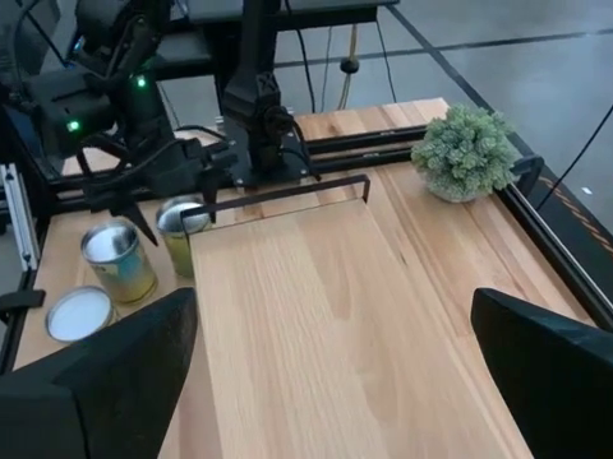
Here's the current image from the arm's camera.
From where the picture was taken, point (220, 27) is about 34.8 inches away.
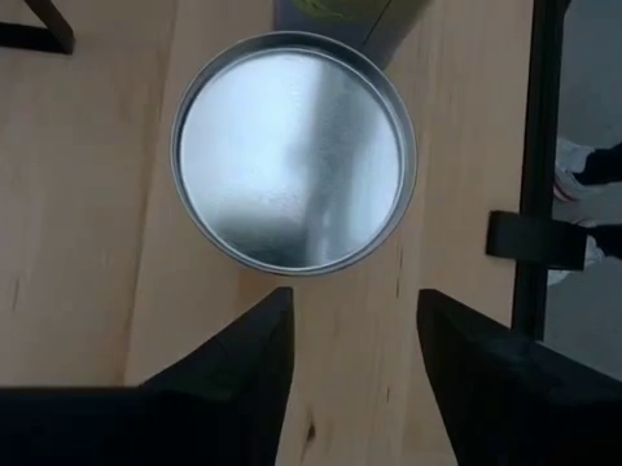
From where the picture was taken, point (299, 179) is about 4.8 inches away.
